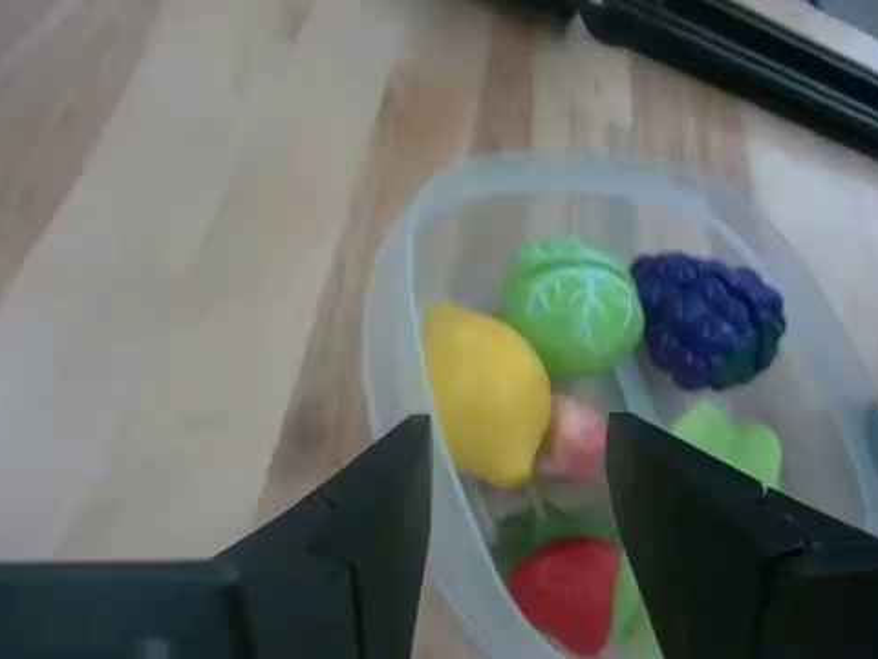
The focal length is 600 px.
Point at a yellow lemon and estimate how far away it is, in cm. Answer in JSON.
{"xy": [485, 367], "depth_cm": 16.4}
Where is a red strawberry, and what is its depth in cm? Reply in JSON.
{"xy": [562, 579], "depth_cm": 15.7}
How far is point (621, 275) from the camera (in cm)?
19.4
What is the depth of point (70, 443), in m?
0.160
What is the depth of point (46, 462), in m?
0.157
